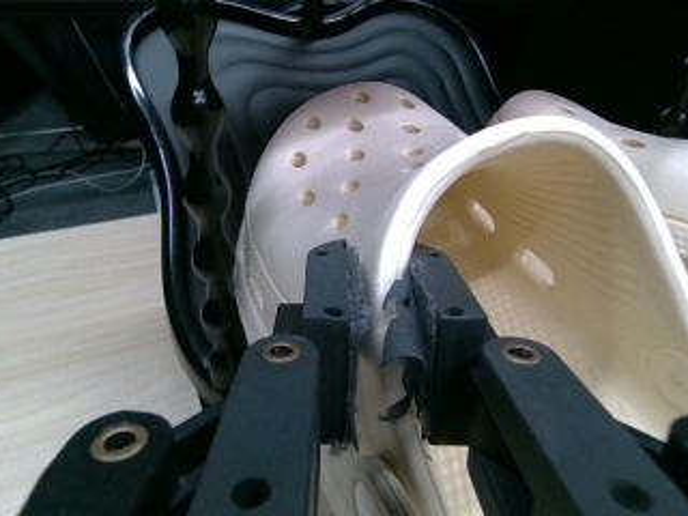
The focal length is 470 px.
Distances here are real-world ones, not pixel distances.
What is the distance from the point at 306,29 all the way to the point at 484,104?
0.153 meters

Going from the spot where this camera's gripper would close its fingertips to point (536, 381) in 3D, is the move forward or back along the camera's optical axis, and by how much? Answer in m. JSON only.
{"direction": "back", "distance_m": 0.048}

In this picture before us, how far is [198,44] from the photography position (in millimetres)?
128

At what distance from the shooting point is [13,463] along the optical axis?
0.925ft

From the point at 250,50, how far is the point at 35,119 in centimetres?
205.7

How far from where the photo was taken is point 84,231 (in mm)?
482

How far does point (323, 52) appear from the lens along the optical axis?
0.353 metres

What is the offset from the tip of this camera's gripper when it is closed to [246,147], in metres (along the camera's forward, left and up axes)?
(0.185, 0.070, 0.079)

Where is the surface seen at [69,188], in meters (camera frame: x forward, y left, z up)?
(1.828, 1.091, 0.278)

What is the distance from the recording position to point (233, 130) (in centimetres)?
30.1

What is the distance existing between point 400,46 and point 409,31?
0.018 metres

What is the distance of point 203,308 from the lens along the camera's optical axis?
0.187 metres

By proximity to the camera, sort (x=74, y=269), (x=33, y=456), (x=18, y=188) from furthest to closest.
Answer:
(x=18, y=188)
(x=74, y=269)
(x=33, y=456)

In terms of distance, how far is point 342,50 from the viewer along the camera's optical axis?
360 mm

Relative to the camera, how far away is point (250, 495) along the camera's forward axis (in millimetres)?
49

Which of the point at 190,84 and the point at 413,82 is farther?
the point at 413,82

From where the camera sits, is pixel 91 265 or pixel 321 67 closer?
pixel 321 67

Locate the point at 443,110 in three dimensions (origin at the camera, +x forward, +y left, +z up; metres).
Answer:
(0.375, -0.080, 0.118)

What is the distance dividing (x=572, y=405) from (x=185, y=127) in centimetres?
12.4

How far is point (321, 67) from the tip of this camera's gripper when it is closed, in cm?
27.9

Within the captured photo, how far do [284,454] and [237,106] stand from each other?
0.293 metres

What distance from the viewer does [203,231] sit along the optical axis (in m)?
0.164

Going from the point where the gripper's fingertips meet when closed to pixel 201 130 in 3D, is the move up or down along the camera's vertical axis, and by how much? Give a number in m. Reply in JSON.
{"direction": "up", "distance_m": 0.046}

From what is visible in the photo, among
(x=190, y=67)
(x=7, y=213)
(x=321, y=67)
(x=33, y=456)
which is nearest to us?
(x=190, y=67)

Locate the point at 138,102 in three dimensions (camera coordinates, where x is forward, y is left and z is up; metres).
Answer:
(0.276, 0.123, 0.093)

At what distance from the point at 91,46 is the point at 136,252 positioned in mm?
1725

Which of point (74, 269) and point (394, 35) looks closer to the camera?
point (394, 35)
